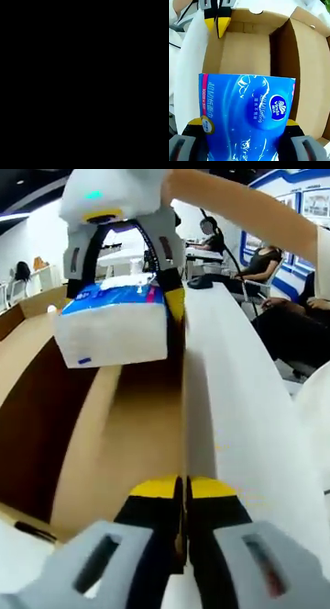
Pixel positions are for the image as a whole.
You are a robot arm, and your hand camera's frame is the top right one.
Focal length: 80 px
The estimated distance from the spot at 255,23 to the blue-and-white soft tissue pack at pixel 247,114 is 18.9 cm.
The camera sees the blue-and-white soft tissue pack at pixel 247,114 at a depth of 5.8 cm.
In camera coordinates, the spot at 215,30 has a depth of 12.2 cm.
The spot at 288,91 is at a depth of 6.4 cm.
The distance between the lens and the spot at 255,23 is 16.0 cm.
Judging by eye, the spot at 196,54 is 19.3 cm from the camera.
Along the camera's viewing axis, the spot at 181,90 is 18.0 cm out.
